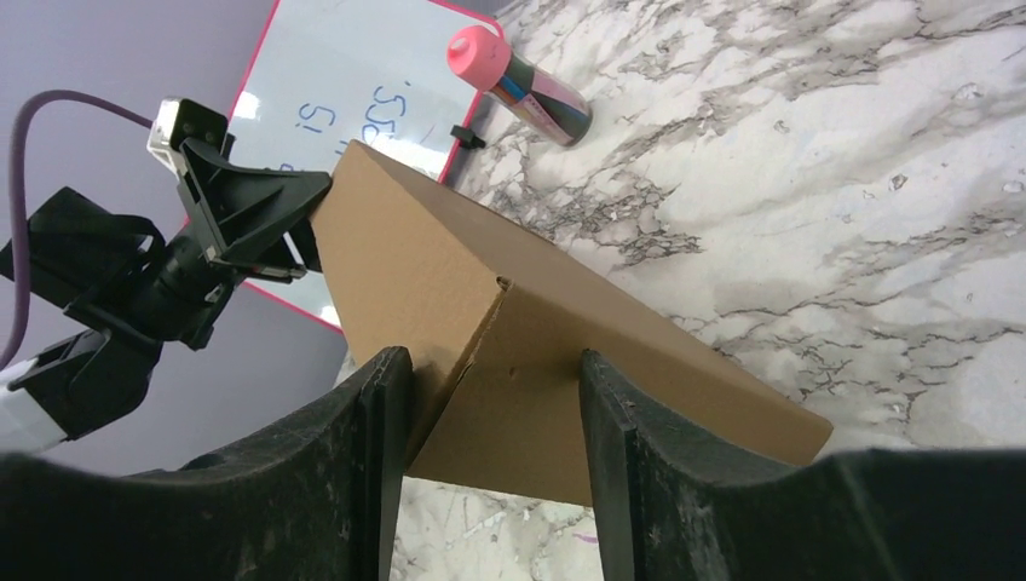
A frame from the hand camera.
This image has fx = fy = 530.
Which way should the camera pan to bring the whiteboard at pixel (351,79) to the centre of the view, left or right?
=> Left
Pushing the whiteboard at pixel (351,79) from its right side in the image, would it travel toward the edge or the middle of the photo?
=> The edge
